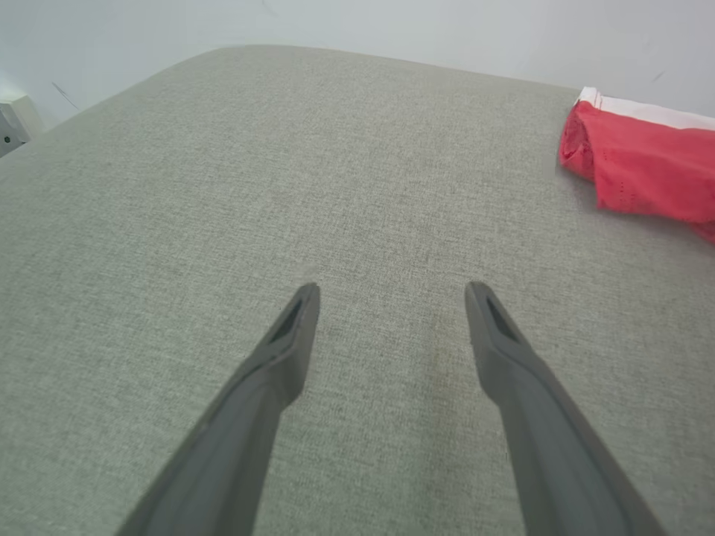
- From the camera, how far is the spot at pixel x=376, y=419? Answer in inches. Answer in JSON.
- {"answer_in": 5.2}
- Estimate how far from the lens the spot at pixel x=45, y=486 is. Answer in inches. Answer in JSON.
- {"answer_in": 5.0}
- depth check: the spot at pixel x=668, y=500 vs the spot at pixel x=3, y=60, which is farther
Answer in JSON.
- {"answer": "spot at pixel x=3, y=60"}
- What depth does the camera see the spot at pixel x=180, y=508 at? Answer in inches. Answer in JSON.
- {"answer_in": 2.1}
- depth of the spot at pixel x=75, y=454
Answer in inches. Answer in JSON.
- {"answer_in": 5.2}
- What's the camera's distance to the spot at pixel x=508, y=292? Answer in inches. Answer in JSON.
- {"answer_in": 6.4}
